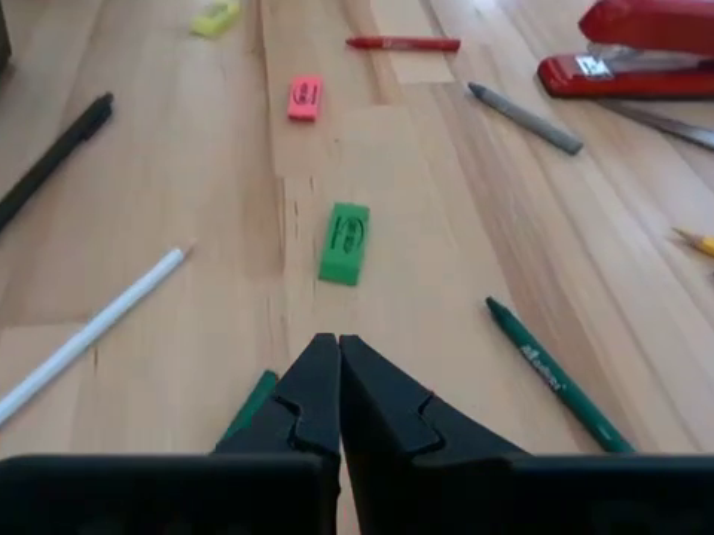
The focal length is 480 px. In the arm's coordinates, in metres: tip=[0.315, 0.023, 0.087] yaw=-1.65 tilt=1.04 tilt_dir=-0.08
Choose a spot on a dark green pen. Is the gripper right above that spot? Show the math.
Dark green pen: at (558, 375)
Going straight down, the gripper lands at: (323, 478)
Error right in the image: about 0.102 m
Error up in the image: about 0.039 m
Image right, in the arm's axes = (cos(yaw), sin(yaw)) = (cos(-1.65), sin(-1.65)) = (-0.079, -0.997)
Image up, in the arm's axes = (-sin(yaw), cos(yaw)) = (0.997, -0.079)
Move = error right * image right + error up * image up = 0.102 * (-0.079, -0.997) + 0.039 * (0.997, -0.079) = (0.031, -0.105) m
New position = tip + move = (0.315, 0.023) + (0.031, -0.105) = (0.346, -0.082) m
Distance to move = sqrt(0.031^2 + (-0.105)^2) = 0.109 m
Lined up (within 0.02 m)? 0.109 >= 0.02, so no
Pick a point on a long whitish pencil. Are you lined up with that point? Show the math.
Long whitish pencil: at (31, 390)
Going straight down, the gripper lands at: (323, 478)
Error right in the image: about -0.123 m
Error up in the image: about 0.034 m
Image right, in the arm's axes = (cos(yaw), sin(yaw)) = (cos(-1.65), sin(-1.65)) = (-0.079, -0.997)
Image up, in the arm's axes = (-sin(yaw), cos(yaw)) = (0.997, -0.079)
Move = error right * image right + error up * image up = -0.123 * (-0.079, -0.997) + 0.034 * (0.997, -0.079) = (0.044, 0.120) m
New position = tip + move = (0.315, 0.023) + (0.044, 0.120) = (0.359, 0.143) m
Distance to move = sqrt(0.044^2 + 0.120^2) = 0.128 m
Lined up (within 0.02 m)? 0.128 >= 0.02, so no
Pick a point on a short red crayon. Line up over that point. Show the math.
Short red crayon: at (403, 43)
Going straight down, the gripper lands at: (323, 478)
Error right in the image: about 0.072 m
Error up in the image: about 0.313 m
Image right, in the arm's axes = (cos(yaw), sin(yaw)) = (cos(-1.65), sin(-1.65)) = (-0.079, -0.997)
Image up, in the arm's axes = (-sin(yaw), cos(yaw)) = (0.997, -0.079)
Move = error right * image right + error up * image up = 0.072 * (-0.079, -0.997) + 0.313 * (0.997, -0.079) = (0.306, -0.097) m
New position = tip + move = (0.315, 0.023) + (0.306, -0.097) = (0.621, -0.074) m
Distance to move = sqrt(0.306^2 + (-0.097)^2) = 0.321 m
Already lined up (within 0.02 m)? 0.321 >= 0.02, so no
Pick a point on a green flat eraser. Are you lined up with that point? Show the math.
Green flat eraser: at (344, 242)
Going straight down, the gripper lands at: (323, 478)
Error right in the image: about 0.014 m
Error up in the image: about 0.111 m
Image right, in the arm's axes = (cos(yaw), sin(yaw)) = (cos(-1.65), sin(-1.65)) = (-0.079, -0.997)
Image up, in the arm's axes = (-sin(yaw), cos(yaw)) = (0.997, -0.079)
Move = error right * image right + error up * image up = 0.014 * (-0.079, -0.997) + 0.111 * (0.997, -0.079) = (0.110, -0.023) m
New position = tip + move = (0.315, 0.023) + (0.110, -0.023) = (0.425, 0.000) m
Distance to move = sqrt(0.110^2 + (-0.023)^2) = 0.112 m
Lined up (within 0.02 m)? 0.112 >= 0.02, so no
